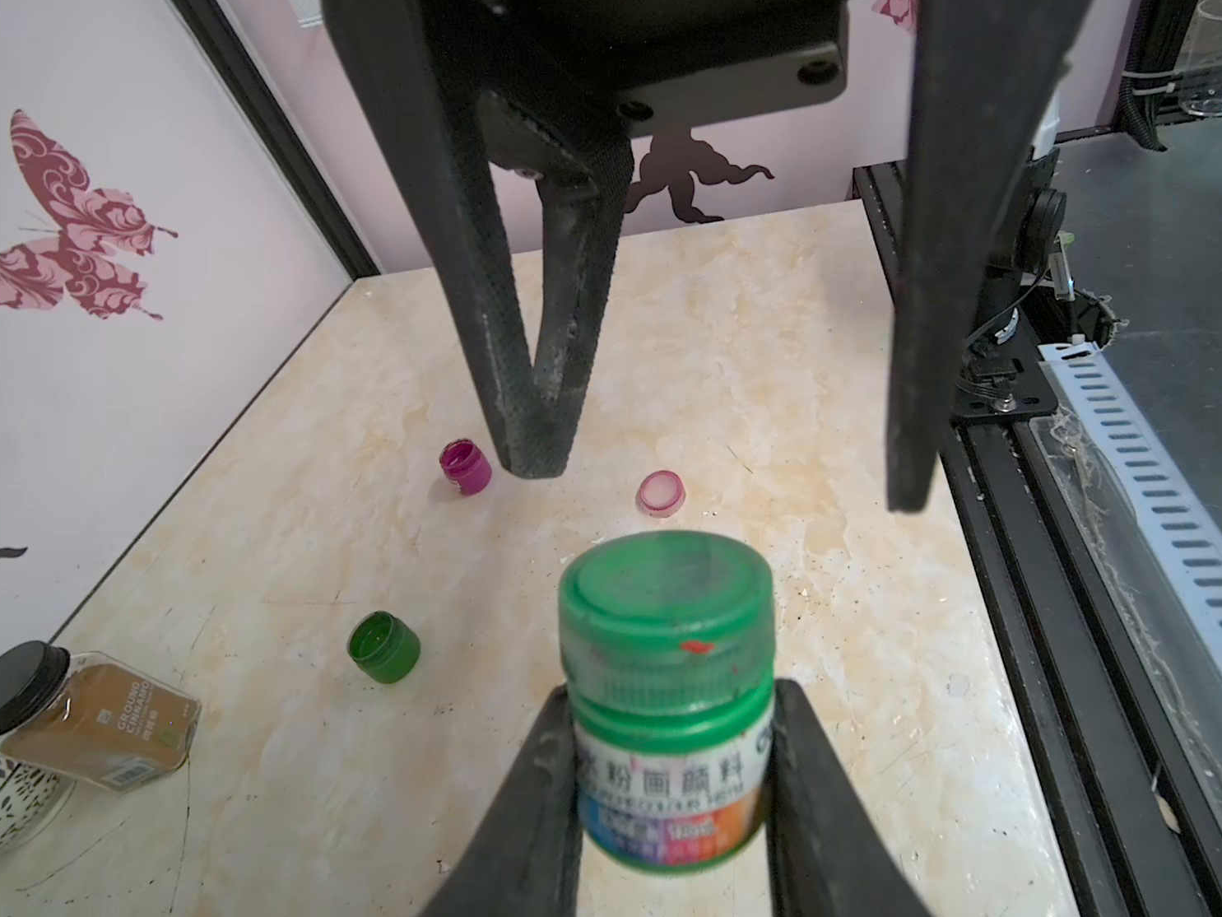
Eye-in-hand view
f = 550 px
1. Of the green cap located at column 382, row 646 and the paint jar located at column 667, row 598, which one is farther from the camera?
the green cap
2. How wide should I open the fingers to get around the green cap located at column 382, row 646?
1.7 inches
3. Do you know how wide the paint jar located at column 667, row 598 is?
1.1 inches
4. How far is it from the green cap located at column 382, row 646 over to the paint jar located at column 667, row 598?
13.3 inches
